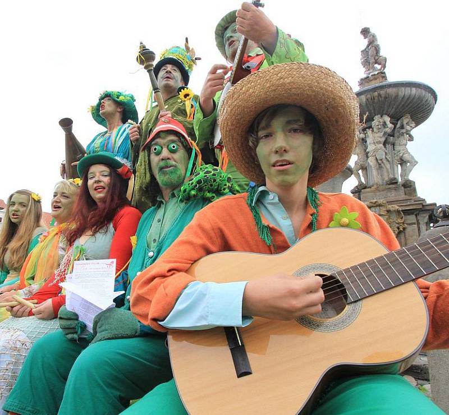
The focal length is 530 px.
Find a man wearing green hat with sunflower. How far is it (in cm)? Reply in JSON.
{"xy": [175, 106], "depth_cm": 293.5}
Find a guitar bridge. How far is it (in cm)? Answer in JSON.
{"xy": [238, 351], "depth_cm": 150.3}
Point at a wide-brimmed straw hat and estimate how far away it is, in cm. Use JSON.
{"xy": [298, 93], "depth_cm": 175.8}
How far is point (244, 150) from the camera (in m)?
1.950
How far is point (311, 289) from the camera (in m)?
1.503
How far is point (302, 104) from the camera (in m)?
1.786
